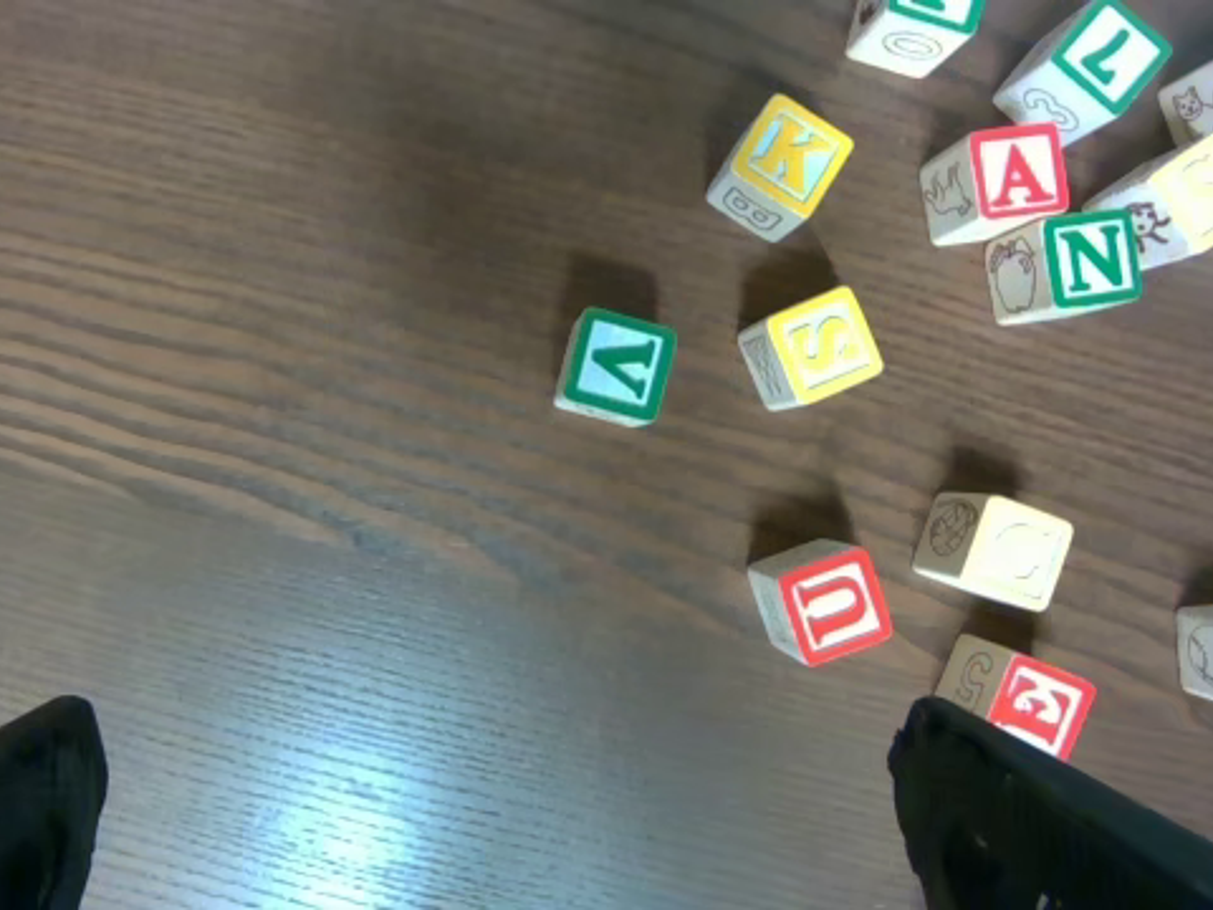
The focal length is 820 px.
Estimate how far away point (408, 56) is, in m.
0.288
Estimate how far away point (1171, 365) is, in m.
0.290
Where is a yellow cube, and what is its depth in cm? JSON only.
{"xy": [1206, 185], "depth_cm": 26.0}
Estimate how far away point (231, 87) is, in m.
0.287
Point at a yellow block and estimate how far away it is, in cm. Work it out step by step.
Pixel: (792, 155)
Edges: (750, 129), (831, 180)
Size in pixels = sqrt((831 - 750)**2 + (180 - 129)**2) = 96 px
Physical size ~ 3.0 cm
Distance from the camera = focal length * physical size / size in pixels = 820 * 3.0 / 96 = 25.6 cm
